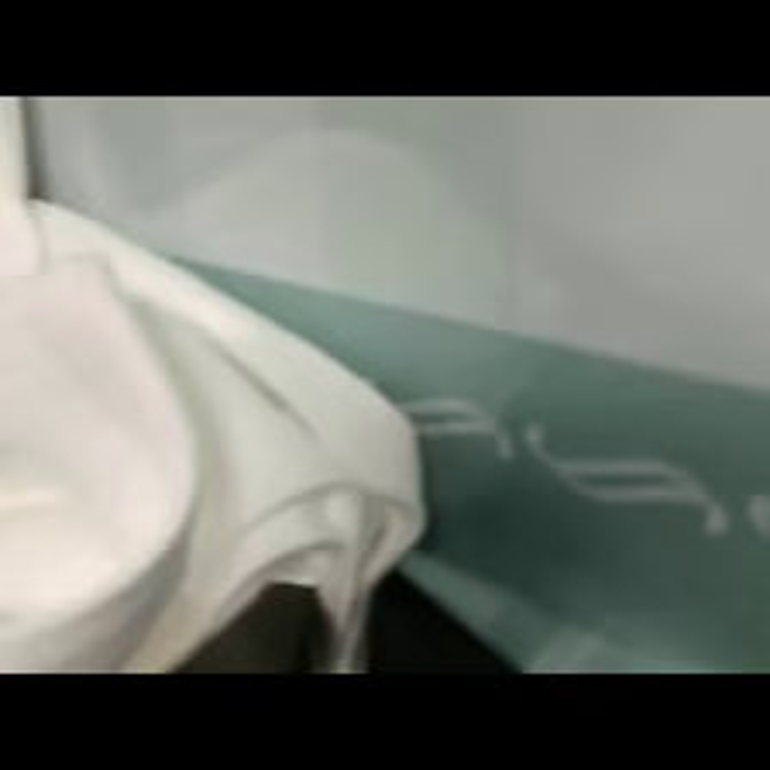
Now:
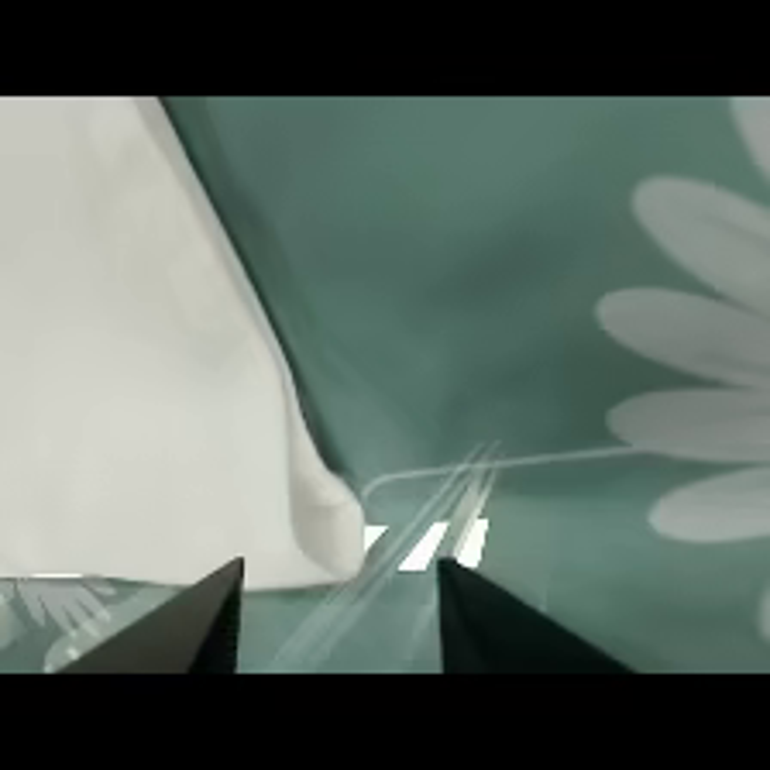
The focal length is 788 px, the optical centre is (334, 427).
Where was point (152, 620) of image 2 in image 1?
on the gripper
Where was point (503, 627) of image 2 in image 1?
on the gripper
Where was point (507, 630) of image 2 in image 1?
on the gripper
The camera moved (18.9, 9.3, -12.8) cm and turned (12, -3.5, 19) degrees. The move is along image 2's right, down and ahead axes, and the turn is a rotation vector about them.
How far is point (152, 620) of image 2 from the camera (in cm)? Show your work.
Same point in image 1: it moves with the camera, so can't triangulate
Depth by eye ≈ 15.2 cm
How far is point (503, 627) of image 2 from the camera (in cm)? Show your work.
Same point in image 1: it moves with the camera, so can't triangulate
Depth by eye ≈ 15.2 cm
